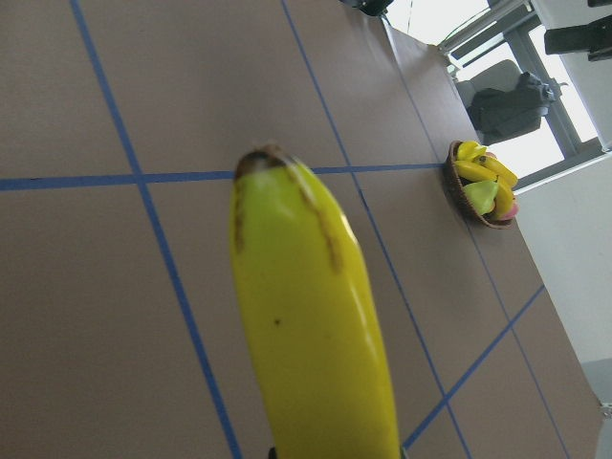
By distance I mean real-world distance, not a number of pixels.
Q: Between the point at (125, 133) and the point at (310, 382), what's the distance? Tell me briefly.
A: Around 15.8 inches, point to point.
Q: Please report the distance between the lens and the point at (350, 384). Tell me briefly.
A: Around 4.2 inches.
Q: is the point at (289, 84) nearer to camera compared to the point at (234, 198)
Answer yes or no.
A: No
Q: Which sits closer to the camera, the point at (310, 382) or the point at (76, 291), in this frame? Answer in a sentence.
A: The point at (310, 382) is closest.
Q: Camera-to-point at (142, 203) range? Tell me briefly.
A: Close to 16.7 inches.
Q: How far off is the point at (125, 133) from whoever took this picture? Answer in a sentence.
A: I'd estimate 17.2 inches.
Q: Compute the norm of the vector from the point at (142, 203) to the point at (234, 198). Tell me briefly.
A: Best guess: 13.2 inches.
